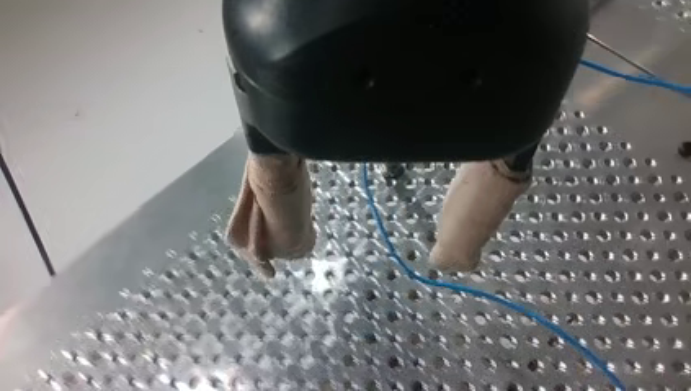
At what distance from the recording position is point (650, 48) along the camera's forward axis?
1.309ft

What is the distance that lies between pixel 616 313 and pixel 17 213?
0.436 m

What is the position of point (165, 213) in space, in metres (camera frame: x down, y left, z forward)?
(0.014, 0.135, 0.374)

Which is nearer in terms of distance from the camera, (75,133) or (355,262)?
(355,262)

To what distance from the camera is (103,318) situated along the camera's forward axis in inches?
13.43

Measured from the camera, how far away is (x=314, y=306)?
330mm

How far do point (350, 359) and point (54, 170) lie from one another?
0.281m

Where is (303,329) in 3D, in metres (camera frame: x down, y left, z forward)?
(0.088, 0.028, 0.324)

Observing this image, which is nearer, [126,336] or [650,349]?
[650,349]

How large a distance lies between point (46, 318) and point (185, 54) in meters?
0.243

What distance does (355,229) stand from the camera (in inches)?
13.90

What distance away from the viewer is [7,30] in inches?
19.13

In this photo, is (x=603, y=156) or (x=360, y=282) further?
(x=603, y=156)

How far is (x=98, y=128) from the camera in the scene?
41.9 centimetres

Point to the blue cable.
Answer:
(419, 277)

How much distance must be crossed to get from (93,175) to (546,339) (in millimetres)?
352

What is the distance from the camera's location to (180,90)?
42.9cm

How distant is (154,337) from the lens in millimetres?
331
